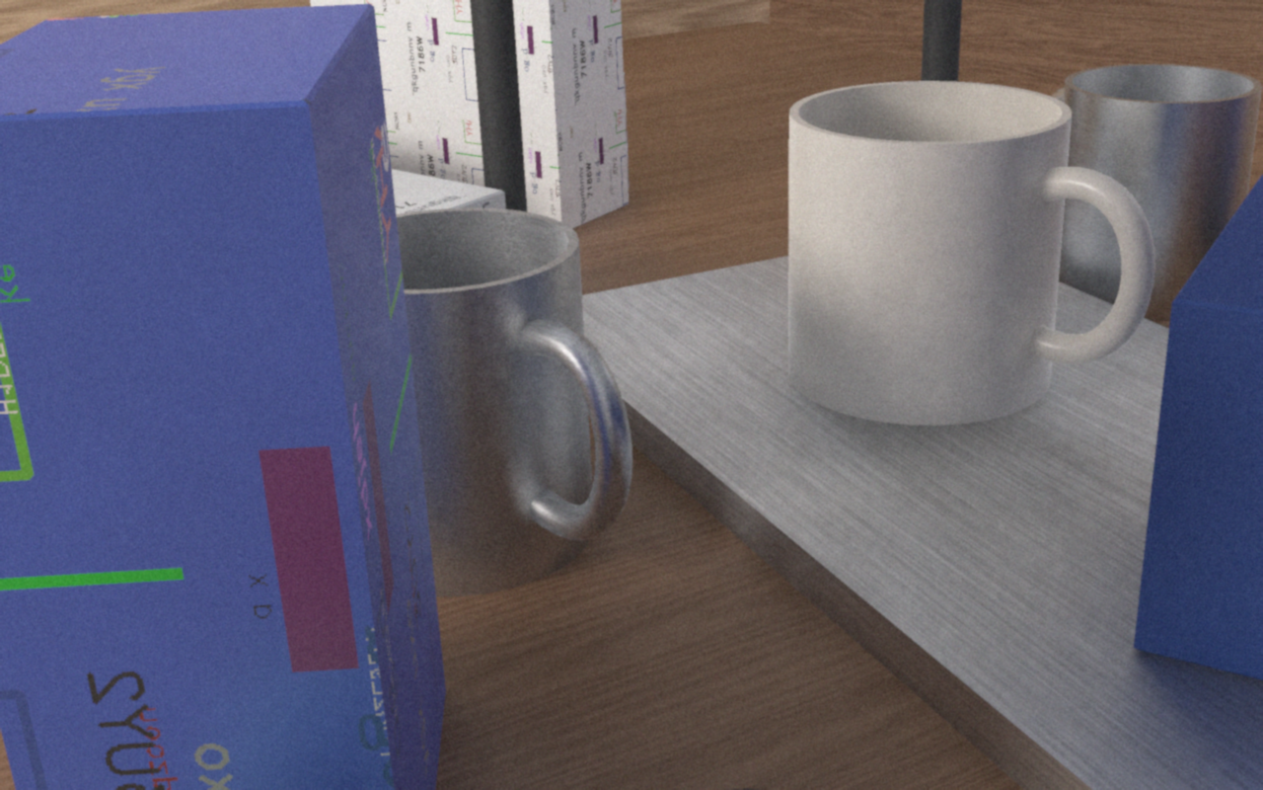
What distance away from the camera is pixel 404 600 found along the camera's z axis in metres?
0.312

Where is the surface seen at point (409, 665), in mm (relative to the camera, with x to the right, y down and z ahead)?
(-47, 57, 316)

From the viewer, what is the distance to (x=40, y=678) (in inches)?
10.55

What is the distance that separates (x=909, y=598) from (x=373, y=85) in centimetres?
19.2

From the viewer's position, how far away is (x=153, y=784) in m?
0.278

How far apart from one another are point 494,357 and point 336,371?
160 millimetres

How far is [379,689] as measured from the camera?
273 millimetres

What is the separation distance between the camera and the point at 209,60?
0.867 feet

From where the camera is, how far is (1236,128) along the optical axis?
0.585 m

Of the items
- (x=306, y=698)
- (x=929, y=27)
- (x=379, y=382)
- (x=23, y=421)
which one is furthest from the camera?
(x=929, y=27)

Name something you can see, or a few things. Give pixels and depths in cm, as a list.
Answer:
- mug (941, 250): 46.8 cm

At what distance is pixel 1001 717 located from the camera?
0.347 meters

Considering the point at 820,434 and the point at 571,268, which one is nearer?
the point at 571,268

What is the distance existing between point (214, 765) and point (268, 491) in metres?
0.059

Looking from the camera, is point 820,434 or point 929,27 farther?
point 929,27

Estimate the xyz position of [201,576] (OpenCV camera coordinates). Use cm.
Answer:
(-7.5, 3.2, 26.2)

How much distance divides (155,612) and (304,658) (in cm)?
2.7

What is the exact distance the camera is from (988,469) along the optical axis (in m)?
0.461
